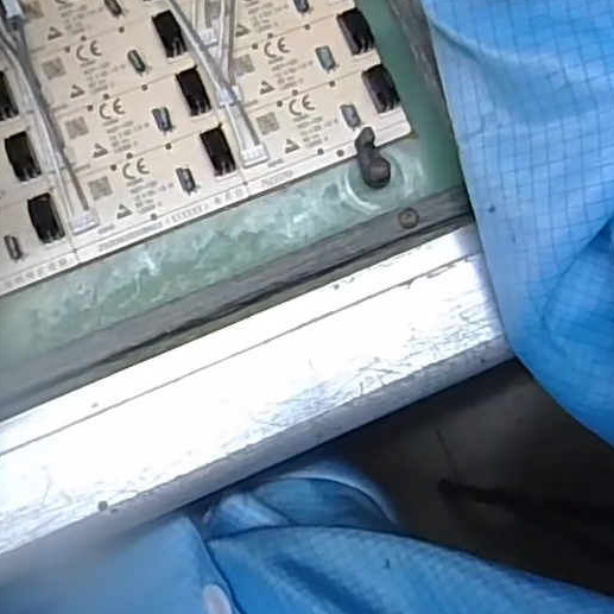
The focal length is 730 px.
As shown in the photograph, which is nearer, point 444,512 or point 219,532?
point 219,532

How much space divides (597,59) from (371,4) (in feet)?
0.322

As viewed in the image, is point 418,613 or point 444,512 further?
point 444,512

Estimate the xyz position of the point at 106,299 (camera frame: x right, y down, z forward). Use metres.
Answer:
(-0.071, -0.003, 0.259)

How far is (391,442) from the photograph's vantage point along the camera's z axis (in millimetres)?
1057

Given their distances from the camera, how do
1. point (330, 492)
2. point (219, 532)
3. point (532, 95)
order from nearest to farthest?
point (532, 95)
point (219, 532)
point (330, 492)

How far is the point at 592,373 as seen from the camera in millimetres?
273

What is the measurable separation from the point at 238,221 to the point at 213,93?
48 millimetres

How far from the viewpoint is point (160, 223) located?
0.262 m

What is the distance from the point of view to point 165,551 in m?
0.378

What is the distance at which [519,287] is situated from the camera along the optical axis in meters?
0.240

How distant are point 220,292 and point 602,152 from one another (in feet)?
0.423

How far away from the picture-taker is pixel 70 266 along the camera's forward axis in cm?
25.9

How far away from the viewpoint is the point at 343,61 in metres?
0.270

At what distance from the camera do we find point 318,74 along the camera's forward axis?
27.0 centimetres

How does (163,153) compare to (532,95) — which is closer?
(532,95)

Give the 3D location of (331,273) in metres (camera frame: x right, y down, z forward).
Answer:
(0.009, -0.012, 0.263)

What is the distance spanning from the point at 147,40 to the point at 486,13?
122 mm

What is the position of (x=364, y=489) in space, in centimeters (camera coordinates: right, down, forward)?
(3.9, 12.5, 52.1)

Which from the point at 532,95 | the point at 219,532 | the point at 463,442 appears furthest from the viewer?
the point at 463,442

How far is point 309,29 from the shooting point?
270mm

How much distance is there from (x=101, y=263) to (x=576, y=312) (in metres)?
0.169

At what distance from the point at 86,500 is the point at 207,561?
0.444 feet
